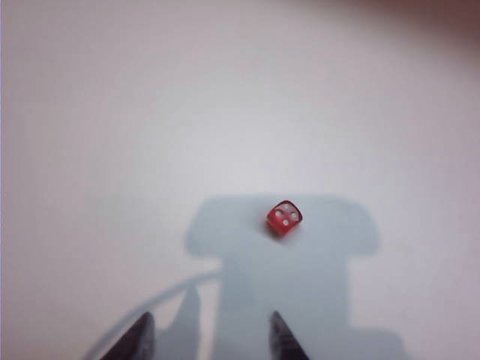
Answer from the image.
Prompt: Could you tell me how far to the left or right the red die at x=283, y=217 is from the fingers?
Response: 2.5cm right.

Prompt: Given the gripper's current pointing direction, how far ahead of the fingertips is the red die at x=283, y=217?
Response: Approx. 5.6cm.

